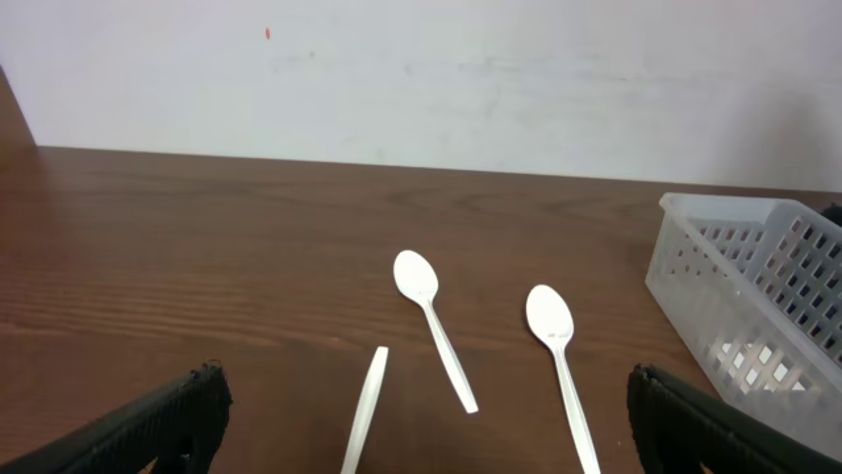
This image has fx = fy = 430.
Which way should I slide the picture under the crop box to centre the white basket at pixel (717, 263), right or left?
left

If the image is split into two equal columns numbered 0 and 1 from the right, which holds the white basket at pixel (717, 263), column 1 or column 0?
column 0

